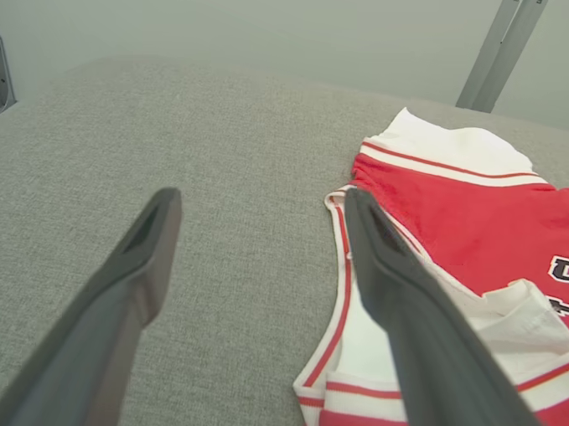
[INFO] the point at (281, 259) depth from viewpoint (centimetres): 26.4
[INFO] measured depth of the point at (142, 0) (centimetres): 72.9
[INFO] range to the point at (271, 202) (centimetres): 30.1
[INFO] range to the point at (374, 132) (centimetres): 40.6
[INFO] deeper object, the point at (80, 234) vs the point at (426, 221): point at (426, 221)
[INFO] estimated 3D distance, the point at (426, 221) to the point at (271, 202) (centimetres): 11.0
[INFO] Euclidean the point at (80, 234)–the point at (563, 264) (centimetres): 32.6
